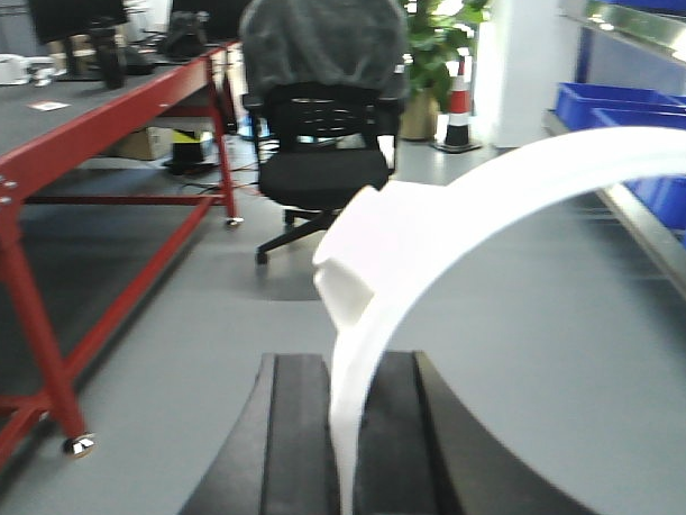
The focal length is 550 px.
Operator: Camera-to-white curved PVC pipe near 491,197 range? (in m)
Robot: The white curved PVC pipe near 491,197 sits about 0.09m away.
Operator: Check whether the distance from the camera to the point at 111,263 is below 1m. Answer yes or no.
Robot: no
Operator: From this vantage point, how far off is the point at 548,276? (in m)
Robot: Maybe 2.11m.
Operator: how far away is the point at 93,332 from the camera in this shot
(in m)
Robot: 1.75m from the camera.
Operator: As seen in the photo, which lies farther from the camera: the point at 395,256 or the point at 146,115?
Robot: Looks like the point at 146,115.
Operator: Estimate the distance that separates the point at 395,256 and the white curved PVC pipe near 491,197. (in m)
Robot: Approximately 0.02m.
